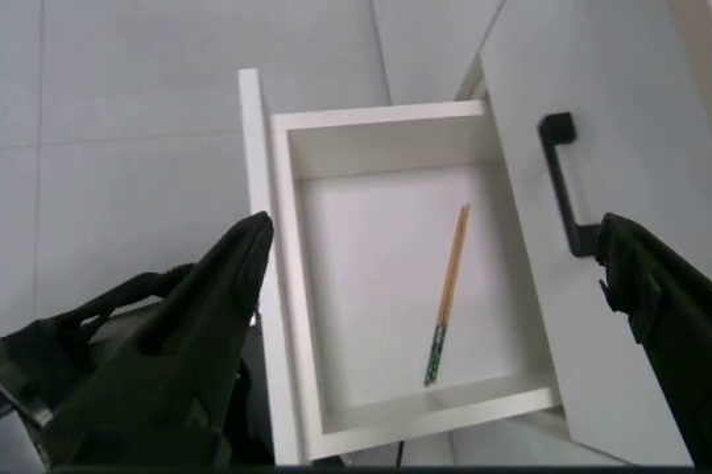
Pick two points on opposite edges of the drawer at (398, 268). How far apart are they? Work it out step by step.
Real span ~ 32.7 cm
Edges: (380, 108), (418, 435)
Span in pixels = sqrt((418 - 380)**2 + (435 - 108)**2) = 329 px
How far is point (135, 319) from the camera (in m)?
0.63
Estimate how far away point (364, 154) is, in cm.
52.0
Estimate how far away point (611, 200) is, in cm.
27.2
